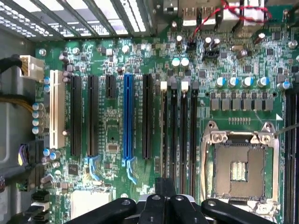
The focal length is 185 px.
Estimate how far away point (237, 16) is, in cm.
16.2
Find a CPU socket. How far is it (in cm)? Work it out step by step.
Pixel: (240, 168)
Opposite edges: (200, 170), (278, 170)
Size in pixels = 278 - 200 = 78 px
Physical size ≈ 7.8 cm
Depth = focal length × physical size / size in pixels = 185 × 7.8 / 78 = 18.5 cm
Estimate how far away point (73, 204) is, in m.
0.204
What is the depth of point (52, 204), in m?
0.217
